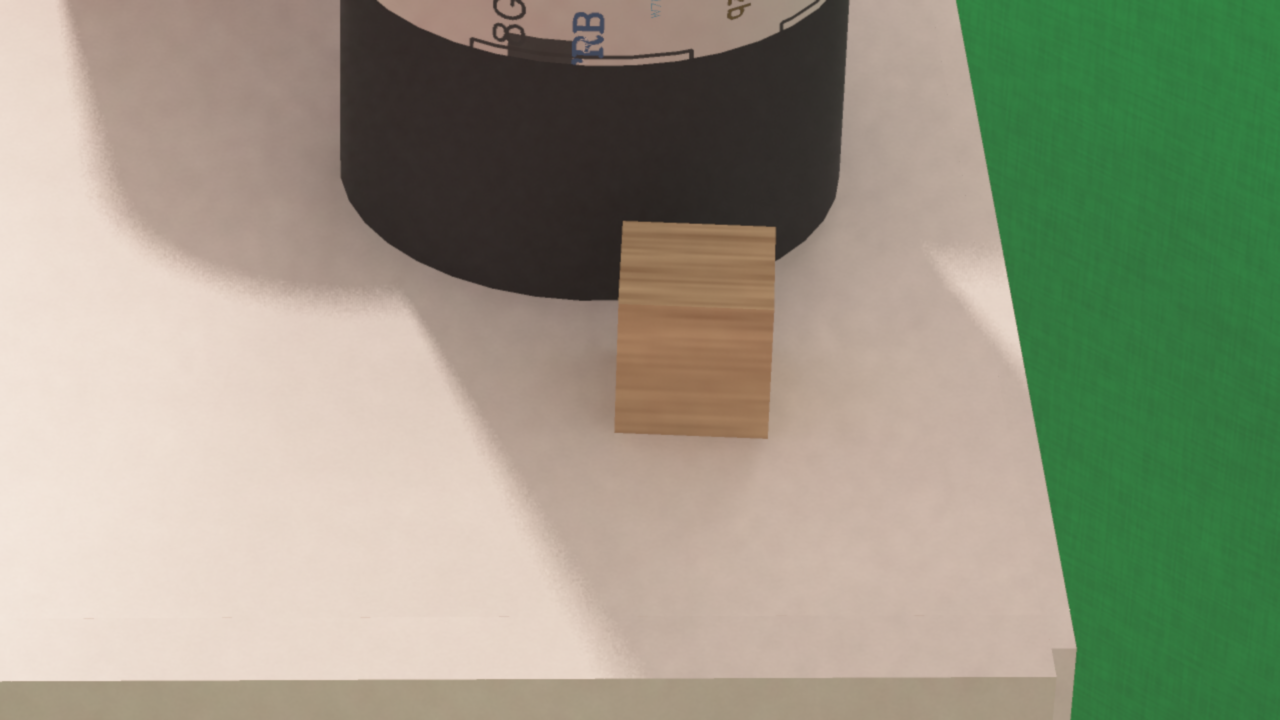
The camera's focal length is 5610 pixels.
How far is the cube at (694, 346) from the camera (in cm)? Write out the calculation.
True size ≈ 3.0 cm
Edges: (691, 435), (699, 224)
Size in the image = √((699 - 691)² + (435 - 224)²) = 211 px
Distance = focal length × true size / size in the image = 5610 × 3.0 / 211 = 79.8 cm
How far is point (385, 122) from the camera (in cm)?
82.2
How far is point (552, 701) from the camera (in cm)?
74.5
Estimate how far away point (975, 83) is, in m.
1.470
